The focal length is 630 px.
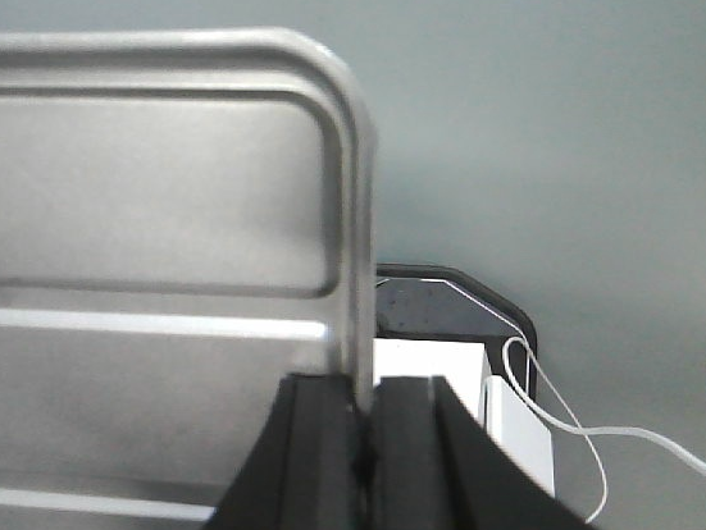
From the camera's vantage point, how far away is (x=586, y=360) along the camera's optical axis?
1.15m

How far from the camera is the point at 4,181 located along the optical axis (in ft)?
0.41

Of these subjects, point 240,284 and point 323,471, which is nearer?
point 323,471

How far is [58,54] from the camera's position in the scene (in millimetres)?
116

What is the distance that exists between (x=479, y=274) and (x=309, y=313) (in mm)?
1289

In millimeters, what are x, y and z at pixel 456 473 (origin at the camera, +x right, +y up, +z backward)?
(14, -29, -89)

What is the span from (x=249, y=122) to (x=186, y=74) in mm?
14

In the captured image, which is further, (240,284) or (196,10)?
(196,10)

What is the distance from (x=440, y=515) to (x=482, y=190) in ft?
2.98

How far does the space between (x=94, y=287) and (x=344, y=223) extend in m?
0.05

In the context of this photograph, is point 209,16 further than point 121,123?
Yes

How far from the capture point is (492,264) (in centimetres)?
104.8

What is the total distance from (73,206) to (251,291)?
0.04m

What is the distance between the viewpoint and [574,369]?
131.4 cm

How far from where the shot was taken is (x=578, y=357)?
1.23m

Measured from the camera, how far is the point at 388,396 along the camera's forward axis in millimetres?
109

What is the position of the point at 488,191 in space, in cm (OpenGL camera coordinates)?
(20.7, 11.3, -96.1)

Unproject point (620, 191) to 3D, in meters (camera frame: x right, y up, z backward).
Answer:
(0.396, 0.109, -0.935)

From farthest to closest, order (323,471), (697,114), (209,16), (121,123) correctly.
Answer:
(209,16)
(697,114)
(121,123)
(323,471)

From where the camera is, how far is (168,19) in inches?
57.98

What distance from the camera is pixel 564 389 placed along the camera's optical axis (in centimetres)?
134.2

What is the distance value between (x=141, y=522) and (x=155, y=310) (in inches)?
2.13

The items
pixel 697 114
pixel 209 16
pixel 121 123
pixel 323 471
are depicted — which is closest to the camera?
pixel 323 471
